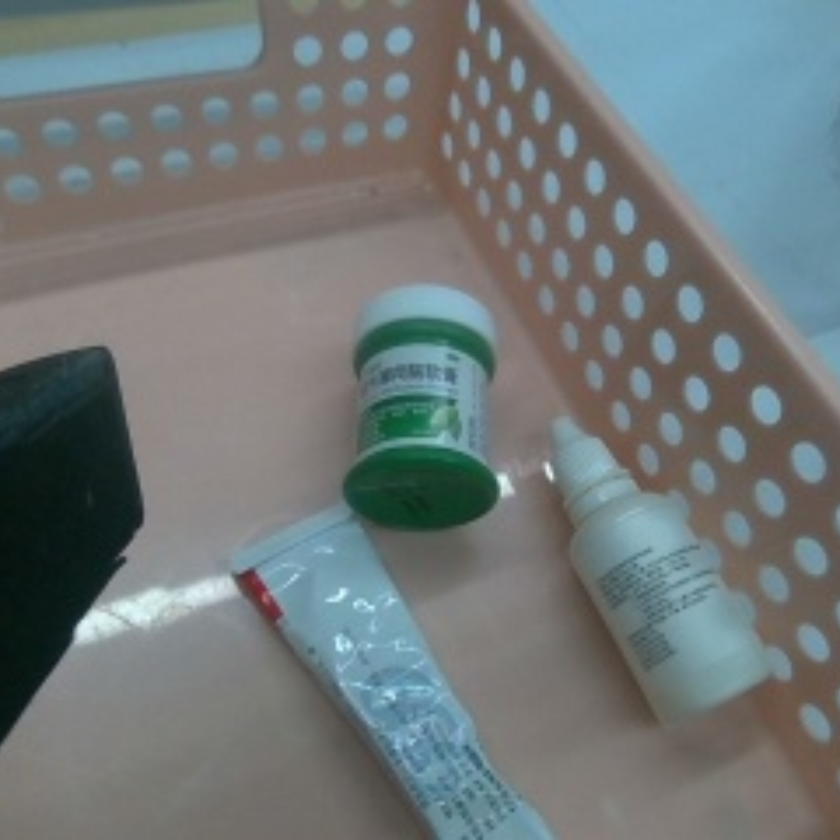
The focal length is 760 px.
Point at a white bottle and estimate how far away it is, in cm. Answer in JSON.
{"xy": [645, 565], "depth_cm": 17.9}
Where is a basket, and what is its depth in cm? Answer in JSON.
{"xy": [169, 218], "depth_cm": 25.0}
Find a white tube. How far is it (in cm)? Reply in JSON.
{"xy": [316, 582], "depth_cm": 18.6}
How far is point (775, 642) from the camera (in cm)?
17.9
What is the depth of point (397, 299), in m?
0.200
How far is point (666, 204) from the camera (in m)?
0.174
